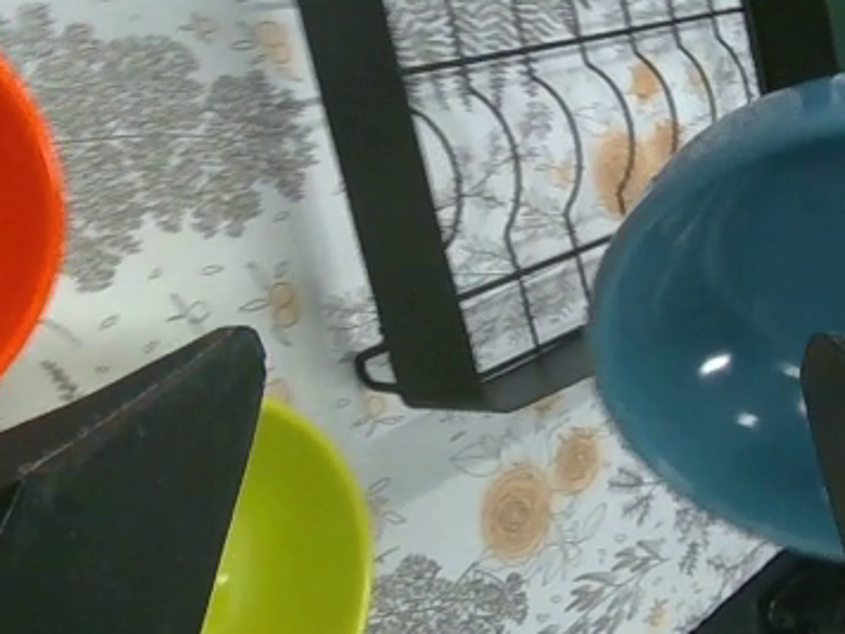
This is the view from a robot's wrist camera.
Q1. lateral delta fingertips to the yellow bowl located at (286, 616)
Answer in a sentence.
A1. The left/right gap between the gripper fingers and the yellow bowl located at (286, 616) measures 7.5 cm left.

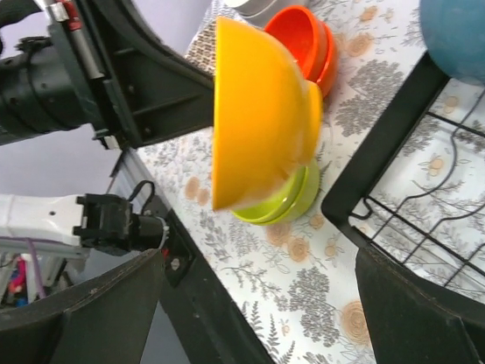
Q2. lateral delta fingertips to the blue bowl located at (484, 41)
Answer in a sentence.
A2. The left/right gap between the gripper fingers and the blue bowl located at (484, 41) measures 14.7 cm right.

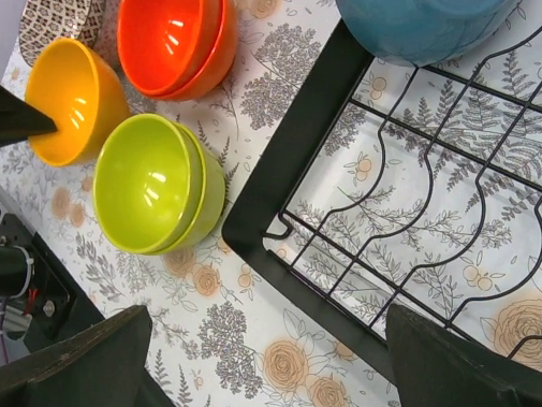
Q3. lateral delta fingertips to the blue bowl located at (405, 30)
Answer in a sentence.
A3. The left/right gap between the gripper fingers and the blue bowl located at (405, 30) measures 7.2 cm right.

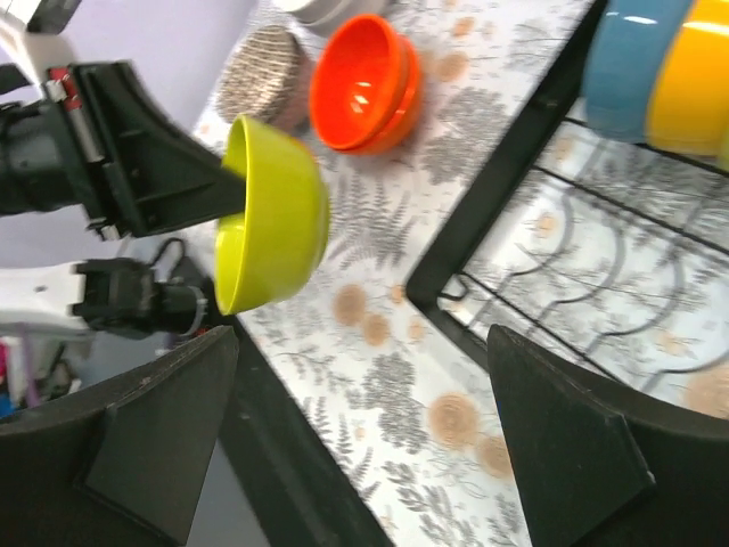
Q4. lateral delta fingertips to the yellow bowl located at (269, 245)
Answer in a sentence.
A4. The left/right gap between the gripper fingers and the yellow bowl located at (269, 245) measures 4.4 cm left.

